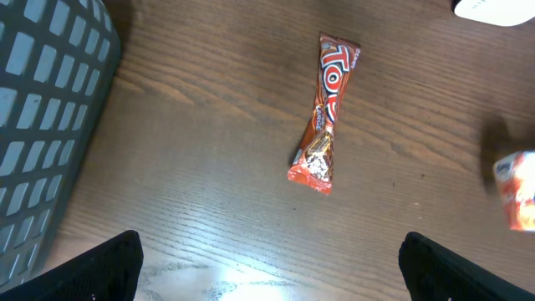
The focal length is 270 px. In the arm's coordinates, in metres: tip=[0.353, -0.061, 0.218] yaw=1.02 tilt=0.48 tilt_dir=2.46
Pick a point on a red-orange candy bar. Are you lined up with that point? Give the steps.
Red-orange candy bar: at (311, 170)
Going straight down, the gripper lands at: (254, 182)
Gap right in the picture ≈ 0.061 m
Gap up in the picture ≈ 0.017 m
Picture right, in the arm's axes = (cos(yaw), sin(yaw)) = (cos(1.02), sin(1.02)) = (0.523, 0.852)
Picture up, in the arm's axes = (-sin(yaw), cos(yaw)) = (-0.852, 0.523)
Move = gap right × picture right + gap up × picture up = 0.061 × (0.523, 0.852) + 0.017 × (-0.852, 0.523) = (0.017, 0.061) m
New position = tip + move = (0.353, -0.061) + (0.017, 0.061) = (0.370, 0.000) m
Distance to move = √(0.017² + 0.061²) = 0.063 m
Lined up (within 0.02 m)? 0.063 ≥ 0.02, so no
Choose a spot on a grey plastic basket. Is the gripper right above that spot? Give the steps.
Grey plastic basket: at (60, 48)
Going straight down, the gripper lands at: (254, 182)
Gap right in the picture ≈ -0.152 m
Gap up in the picture ≈ 0.111 m
Picture right, in the arm's axes = (cos(yaw), sin(yaw)) = (cos(1.02), sin(1.02)) = (0.523, 0.852)
Picture up, in the arm's axes = (-sin(yaw), cos(yaw)) = (-0.852, 0.523)
Move = gap right × picture right + gap up × picture up = -0.152 × (0.523, 0.852) + 0.111 × (-0.852, 0.523) = (-0.174, -0.071) m
New position = tip + move = (0.353, -0.061) + (-0.174, -0.071) = (0.179, -0.132) m
Distance to move = √((-0.174)² + (-0.071)²) = 0.188 m
Lined up (within 0.02 m)? 0.188 ≥ 0.02, so no
